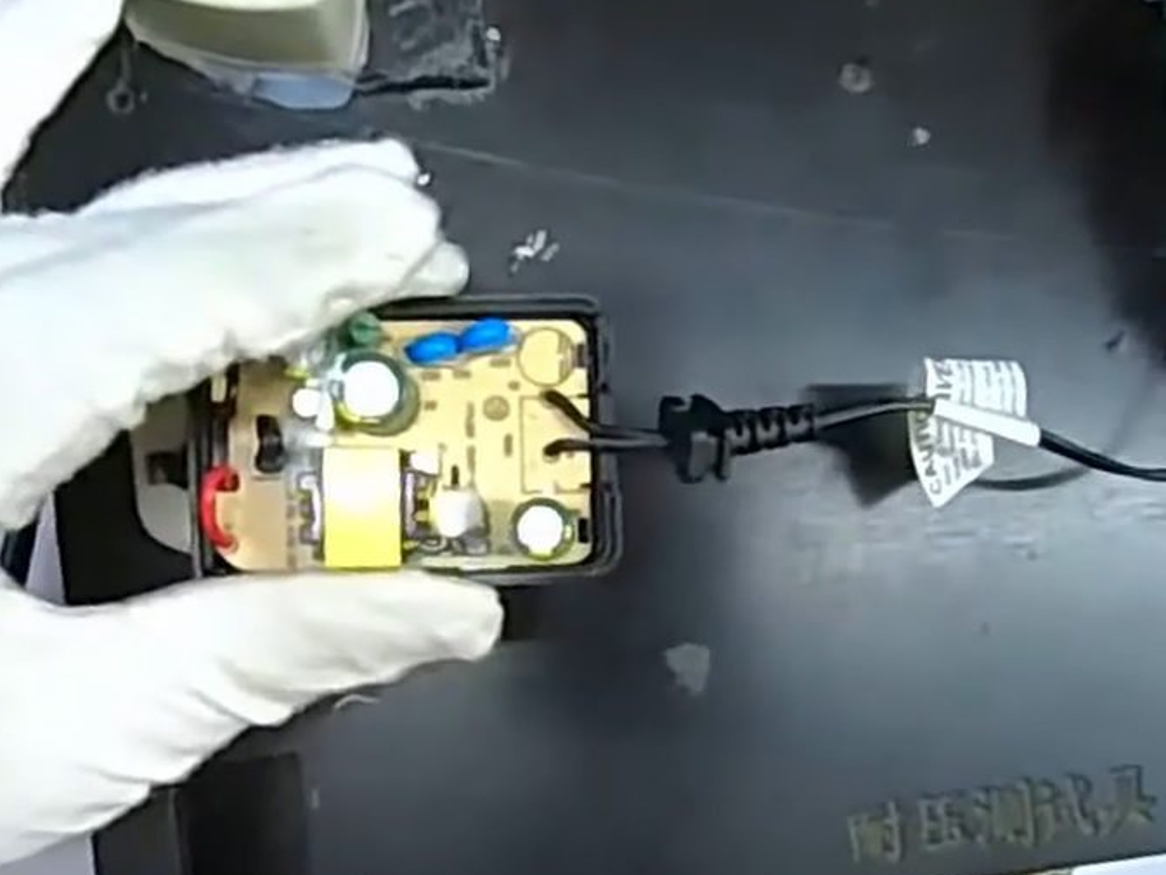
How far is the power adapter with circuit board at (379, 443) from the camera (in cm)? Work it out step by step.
Edges: (193, 480), (610, 480)
Real size ≈ 5.6 cm
Apparent size = 610 - 193 = 417 px
Focal length ≈ 1320 px
Depth = focal length * real size / apparent size = 1320 * 5.6 / 417 = 17.7 cm
